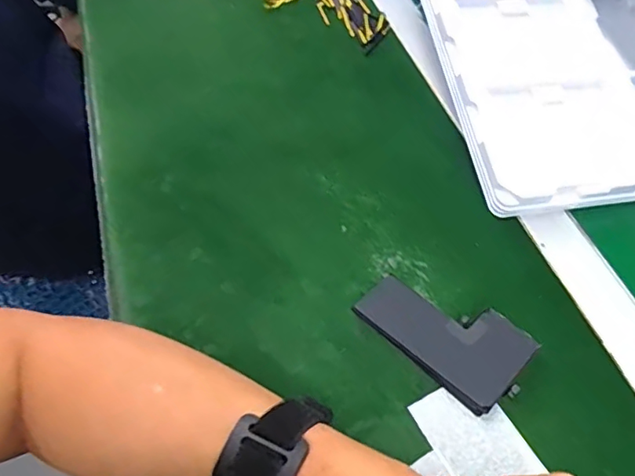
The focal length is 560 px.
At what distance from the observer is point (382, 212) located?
43.5cm

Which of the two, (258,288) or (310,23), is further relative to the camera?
(310,23)

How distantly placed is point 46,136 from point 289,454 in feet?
1.584

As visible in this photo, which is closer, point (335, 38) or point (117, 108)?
point (117, 108)

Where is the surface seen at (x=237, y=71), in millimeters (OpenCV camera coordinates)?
(-73, -155, 546)

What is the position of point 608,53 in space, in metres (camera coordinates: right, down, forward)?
(0.259, -0.164, 0.481)

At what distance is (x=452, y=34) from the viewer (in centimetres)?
48.7

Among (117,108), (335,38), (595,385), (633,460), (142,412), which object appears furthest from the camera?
(335,38)

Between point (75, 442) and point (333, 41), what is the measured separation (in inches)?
17.50

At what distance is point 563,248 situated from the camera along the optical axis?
406 mm

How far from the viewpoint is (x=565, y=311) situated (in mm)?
370

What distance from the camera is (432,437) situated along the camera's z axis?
0.314m

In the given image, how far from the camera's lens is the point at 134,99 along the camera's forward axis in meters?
0.534

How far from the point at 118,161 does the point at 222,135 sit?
87mm

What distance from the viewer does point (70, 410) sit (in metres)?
0.267

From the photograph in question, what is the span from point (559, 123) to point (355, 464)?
0.331m

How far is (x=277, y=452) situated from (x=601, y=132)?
0.365m

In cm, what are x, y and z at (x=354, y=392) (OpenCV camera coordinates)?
(2.3, 9.4, 33.2)

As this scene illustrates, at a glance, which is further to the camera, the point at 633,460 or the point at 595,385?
the point at 595,385

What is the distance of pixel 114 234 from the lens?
1.365ft

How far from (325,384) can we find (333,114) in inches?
9.92

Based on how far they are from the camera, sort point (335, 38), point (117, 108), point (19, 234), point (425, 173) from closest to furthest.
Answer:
point (425, 173)
point (117, 108)
point (335, 38)
point (19, 234)

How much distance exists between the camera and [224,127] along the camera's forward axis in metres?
0.503
